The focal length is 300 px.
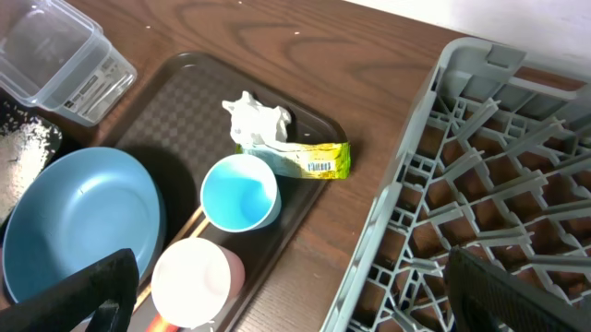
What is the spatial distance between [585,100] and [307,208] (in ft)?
0.98

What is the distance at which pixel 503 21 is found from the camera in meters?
0.36

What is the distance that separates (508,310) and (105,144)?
19.32 inches

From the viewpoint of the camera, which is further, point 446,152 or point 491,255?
point 446,152

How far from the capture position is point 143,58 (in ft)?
1.55

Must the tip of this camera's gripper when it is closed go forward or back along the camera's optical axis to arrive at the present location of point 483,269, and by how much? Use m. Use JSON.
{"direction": "back", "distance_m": 0.019}

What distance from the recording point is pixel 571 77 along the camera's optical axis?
0.922 feet

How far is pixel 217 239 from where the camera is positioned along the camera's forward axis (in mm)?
365

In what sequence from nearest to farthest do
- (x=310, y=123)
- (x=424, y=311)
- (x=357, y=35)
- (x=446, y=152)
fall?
(x=424, y=311)
(x=446, y=152)
(x=310, y=123)
(x=357, y=35)

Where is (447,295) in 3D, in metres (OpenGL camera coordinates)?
(0.047, -0.040, -0.090)

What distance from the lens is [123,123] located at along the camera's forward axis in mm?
438

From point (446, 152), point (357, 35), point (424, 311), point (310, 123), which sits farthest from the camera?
point (357, 35)

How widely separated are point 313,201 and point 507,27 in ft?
1.05

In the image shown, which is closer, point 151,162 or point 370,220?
point 370,220

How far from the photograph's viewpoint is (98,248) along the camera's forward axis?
0.38 meters

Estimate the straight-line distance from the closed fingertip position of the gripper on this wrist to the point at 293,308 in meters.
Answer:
0.27

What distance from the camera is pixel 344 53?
421 millimetres

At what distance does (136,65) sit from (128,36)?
0.212 ft

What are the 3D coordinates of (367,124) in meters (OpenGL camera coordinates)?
(0.096, 0.052, -0.385)

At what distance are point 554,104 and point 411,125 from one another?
161 millimetres

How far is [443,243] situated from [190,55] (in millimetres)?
429

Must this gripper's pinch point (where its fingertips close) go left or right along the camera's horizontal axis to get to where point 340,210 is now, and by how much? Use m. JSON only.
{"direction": "right", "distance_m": 0.057}

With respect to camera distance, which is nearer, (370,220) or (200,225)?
(370,220)

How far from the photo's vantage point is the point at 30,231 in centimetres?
38.0

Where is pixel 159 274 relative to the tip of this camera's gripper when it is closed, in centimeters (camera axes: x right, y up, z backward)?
(-12.5, -6.8, -18.4)

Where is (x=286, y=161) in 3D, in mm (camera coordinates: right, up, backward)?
(-7, 3, -328)

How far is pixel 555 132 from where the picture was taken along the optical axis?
27.0 centimetres
